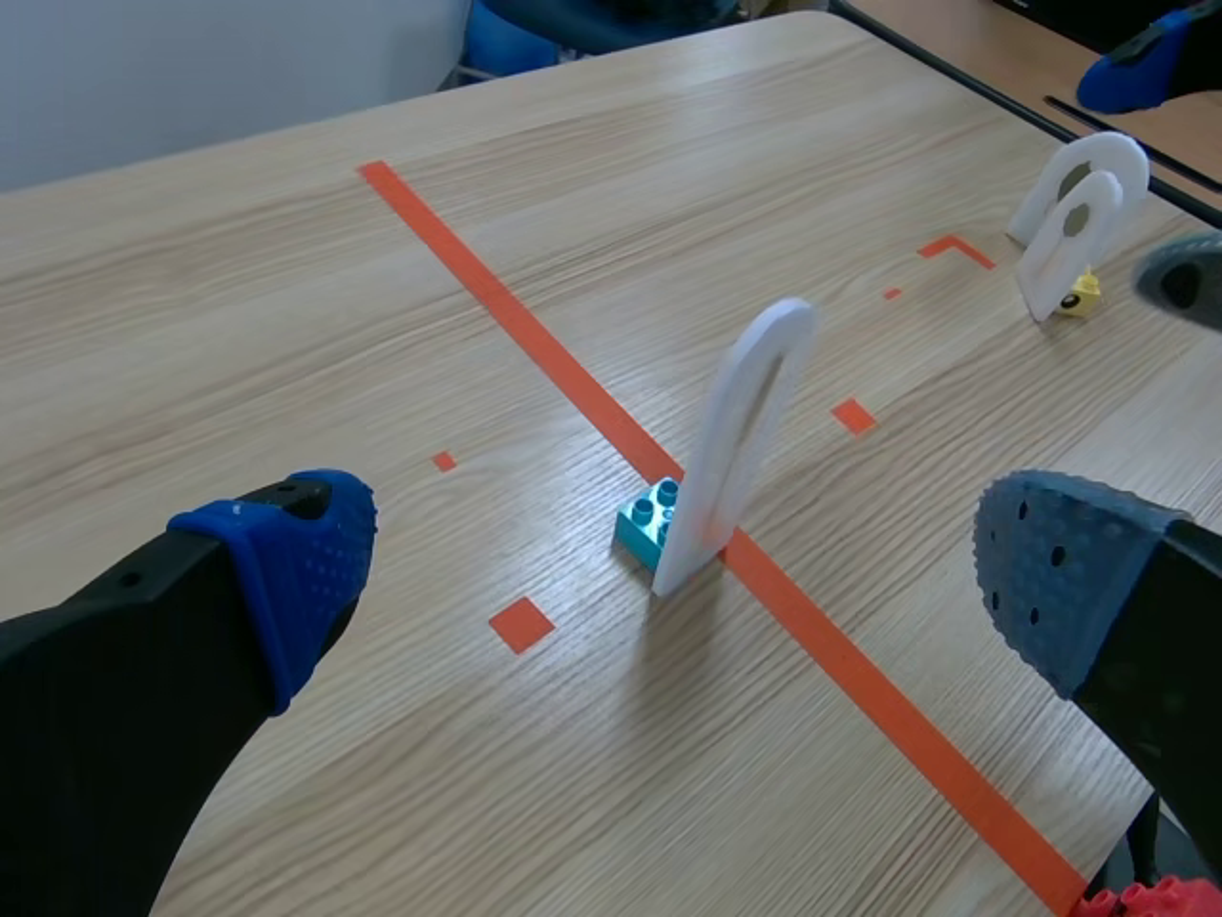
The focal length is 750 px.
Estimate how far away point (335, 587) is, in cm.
10.3
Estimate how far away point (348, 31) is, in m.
1.32
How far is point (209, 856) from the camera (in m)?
0.24
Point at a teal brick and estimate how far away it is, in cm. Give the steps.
Location: (650, 528)
Edges: (634, 555), (653, 483)
Span in the image = sqrt((653 - 634)^2 + (555 - 483)^2) = 74 px
Actual span ≈ 3.4 cm
Distance from the camera = focal length * actual span / span in the image = 750 * 3.4 / 74 = 34.5 cm
